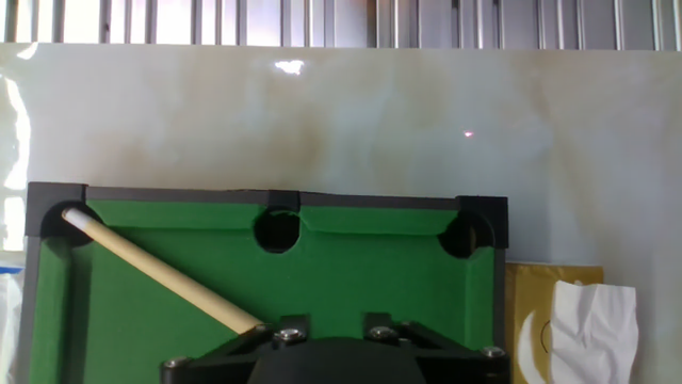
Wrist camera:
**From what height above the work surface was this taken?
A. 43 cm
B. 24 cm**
A.

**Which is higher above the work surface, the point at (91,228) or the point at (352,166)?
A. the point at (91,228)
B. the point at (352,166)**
A.

